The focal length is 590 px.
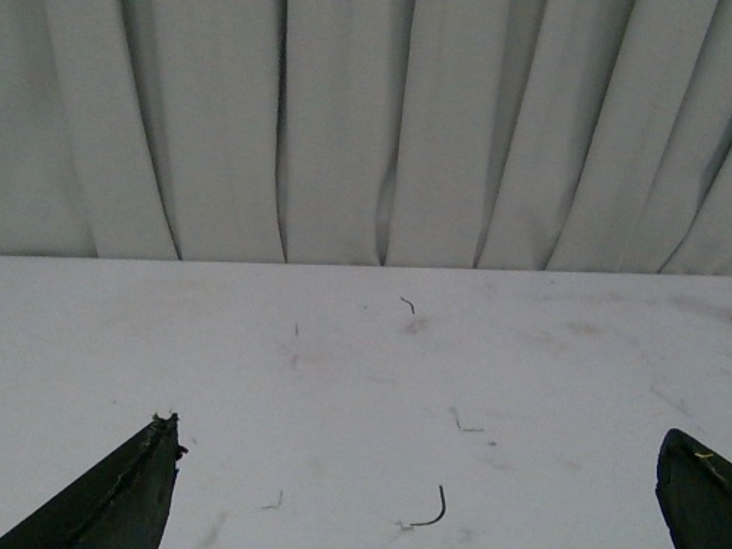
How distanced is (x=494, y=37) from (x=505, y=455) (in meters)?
0.365

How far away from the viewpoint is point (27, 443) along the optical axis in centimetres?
42.8

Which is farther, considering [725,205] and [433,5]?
[725,205]

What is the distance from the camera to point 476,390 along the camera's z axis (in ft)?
1.661

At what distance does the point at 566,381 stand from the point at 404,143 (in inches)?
10.90

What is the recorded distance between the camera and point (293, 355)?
0.539 metres

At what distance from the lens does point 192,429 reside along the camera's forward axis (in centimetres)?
44.9

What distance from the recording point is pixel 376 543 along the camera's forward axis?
366 millimetres

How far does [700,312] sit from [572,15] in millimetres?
344

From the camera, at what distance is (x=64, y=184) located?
0.632 m

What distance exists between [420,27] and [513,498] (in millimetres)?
400

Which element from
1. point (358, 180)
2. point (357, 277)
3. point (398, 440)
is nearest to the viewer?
point (398, 440)

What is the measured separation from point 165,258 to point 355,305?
23.9cm

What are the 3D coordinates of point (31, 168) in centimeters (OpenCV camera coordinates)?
(-35.5, -11.2, 62.0)

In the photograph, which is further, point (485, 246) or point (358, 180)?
point (485, 246)

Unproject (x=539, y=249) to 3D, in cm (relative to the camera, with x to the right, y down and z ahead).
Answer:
(20.3, -2.9, 69.0)

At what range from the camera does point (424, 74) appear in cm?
55.5

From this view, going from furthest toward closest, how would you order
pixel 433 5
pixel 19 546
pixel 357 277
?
1. pixel 357 277
2. pixel 433 5
3. pixel 19 546

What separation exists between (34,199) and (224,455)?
0.400 meters

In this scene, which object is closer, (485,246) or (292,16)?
(292,16)

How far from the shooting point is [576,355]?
560mm

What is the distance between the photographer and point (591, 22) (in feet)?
1.794

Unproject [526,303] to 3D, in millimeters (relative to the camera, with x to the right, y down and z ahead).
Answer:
(174, 32, 639)
